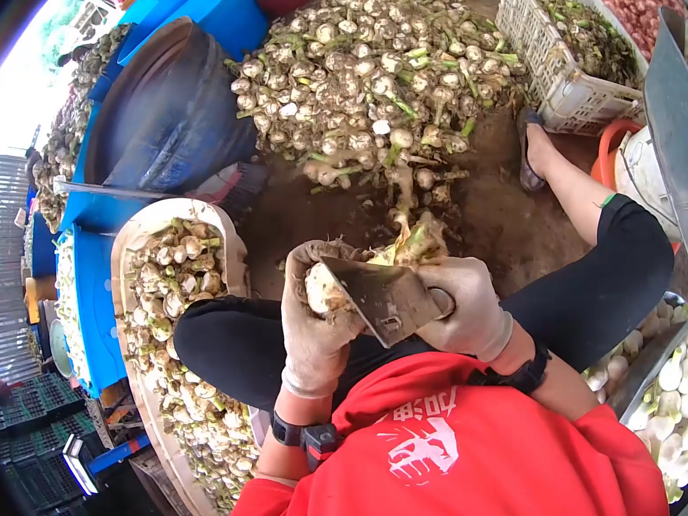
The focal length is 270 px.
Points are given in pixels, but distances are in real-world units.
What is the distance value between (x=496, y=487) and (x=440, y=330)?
0.14 m

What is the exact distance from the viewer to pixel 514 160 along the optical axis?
0.59 metres

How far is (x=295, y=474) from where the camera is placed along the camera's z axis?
25.4 centimetres

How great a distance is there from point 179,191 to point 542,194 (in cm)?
99.5

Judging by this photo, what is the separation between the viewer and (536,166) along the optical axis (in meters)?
0.51

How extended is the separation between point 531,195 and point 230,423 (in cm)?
96.1

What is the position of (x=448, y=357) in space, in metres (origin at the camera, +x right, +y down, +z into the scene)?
(0.138, 0.132, 0.325)

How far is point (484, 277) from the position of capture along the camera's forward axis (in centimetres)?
20.9

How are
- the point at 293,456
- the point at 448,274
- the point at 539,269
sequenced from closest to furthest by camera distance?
the point at 448,274 → the point at 293,456 → the point at 539,269

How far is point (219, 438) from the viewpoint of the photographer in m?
0.57

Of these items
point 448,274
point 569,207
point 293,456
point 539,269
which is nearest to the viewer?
point 448,274

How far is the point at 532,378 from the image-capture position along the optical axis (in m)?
0.21

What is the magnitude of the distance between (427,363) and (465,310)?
0.16m

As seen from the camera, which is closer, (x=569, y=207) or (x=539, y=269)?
(x=569, y=207)

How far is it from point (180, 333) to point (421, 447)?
0.39m

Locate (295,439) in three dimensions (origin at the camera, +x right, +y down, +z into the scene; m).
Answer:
(-0.060, 0.203, 0.256)

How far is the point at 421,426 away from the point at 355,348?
211 millimetres

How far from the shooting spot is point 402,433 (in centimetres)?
20.9

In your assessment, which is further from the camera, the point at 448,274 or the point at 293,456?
the point at 293,456

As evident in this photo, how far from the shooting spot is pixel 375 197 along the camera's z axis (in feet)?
2.31

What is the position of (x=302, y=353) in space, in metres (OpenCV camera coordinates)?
(-0.037, 0.082, 0.222)

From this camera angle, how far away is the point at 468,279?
7.97 inches
